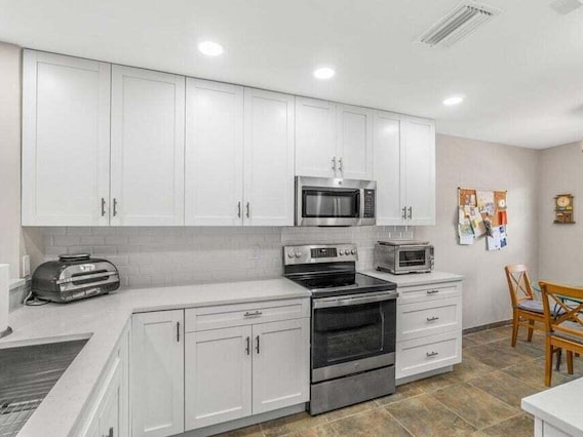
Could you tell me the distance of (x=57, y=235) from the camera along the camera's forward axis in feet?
7.53

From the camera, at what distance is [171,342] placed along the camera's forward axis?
2.03 metres

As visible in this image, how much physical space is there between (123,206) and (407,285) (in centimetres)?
234

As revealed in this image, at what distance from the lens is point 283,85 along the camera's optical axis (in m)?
2.49

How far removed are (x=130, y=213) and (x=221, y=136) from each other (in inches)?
33.8

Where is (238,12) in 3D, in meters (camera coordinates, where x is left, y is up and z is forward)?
(0.27, 1.07, 1.64)

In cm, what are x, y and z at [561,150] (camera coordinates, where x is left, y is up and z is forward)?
(-374, 95, 434)

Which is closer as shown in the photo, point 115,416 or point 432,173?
point 115,416

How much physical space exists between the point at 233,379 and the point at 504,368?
2736 mm

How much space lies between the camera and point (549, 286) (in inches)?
108

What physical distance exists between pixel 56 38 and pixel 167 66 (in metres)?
0.62

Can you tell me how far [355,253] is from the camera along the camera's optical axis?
3.16m

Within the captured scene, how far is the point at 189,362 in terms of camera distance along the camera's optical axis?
206cm

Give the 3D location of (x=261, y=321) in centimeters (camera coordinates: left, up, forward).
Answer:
(21, -73, 224)

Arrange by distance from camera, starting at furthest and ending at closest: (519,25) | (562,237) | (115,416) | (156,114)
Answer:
(562,237) → (156,114) → (519,25) → (115,416)

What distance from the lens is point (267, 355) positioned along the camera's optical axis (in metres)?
2.26

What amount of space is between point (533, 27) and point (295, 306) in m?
2.22

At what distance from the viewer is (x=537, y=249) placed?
15.2 ft

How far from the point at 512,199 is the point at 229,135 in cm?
409

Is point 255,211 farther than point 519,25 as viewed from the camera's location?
Yes

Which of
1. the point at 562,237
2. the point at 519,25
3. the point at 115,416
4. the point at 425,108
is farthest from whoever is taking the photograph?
the point at 562,237

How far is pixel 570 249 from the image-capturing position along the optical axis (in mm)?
4241

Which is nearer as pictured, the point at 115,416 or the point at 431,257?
the point at 115,416
